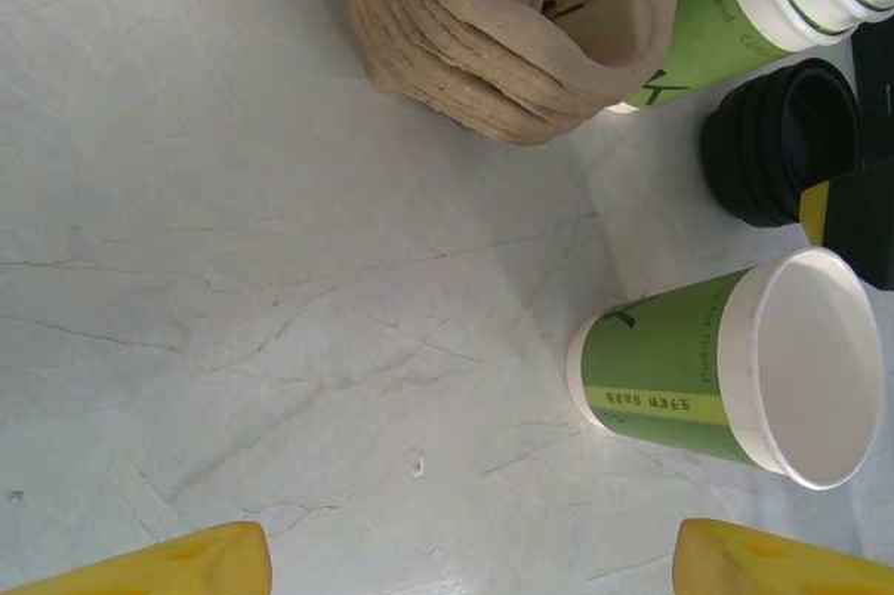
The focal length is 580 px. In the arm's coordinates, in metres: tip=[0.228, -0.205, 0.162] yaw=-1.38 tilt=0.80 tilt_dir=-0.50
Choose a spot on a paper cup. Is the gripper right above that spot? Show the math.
Paper cup: pixel (755, 366)
Spot straight below the gripper: (255, 474)
Error right in the picture ≈ 0.130 m
Error up in the picture ≈ 0.035 m
Picture right, in the arm's axes = (cos(yaw), sin(yaw)) = (cos(-1.38), sin(-1.38)) = (0.190, -0.982)
Picture up, in the arm's axes = (-sin(yaw), cos(yaw)) = (0.982, 0.190)
Move = error right × picture right + error up × picture up = 0.130 × (0.190, -0.982) + 0.035 × (0.982, 0.190) = (0.059, -0.121) m
New position = tip + move = (0.228, -0.205) + (0.059, -0.121) = (0.287, -0.326) m
Length of the move = √(0.059² + (-0.121)²) = 0.135 m
Lined up (within 0.02 m)? 0.135 ≥ 0.02, so no
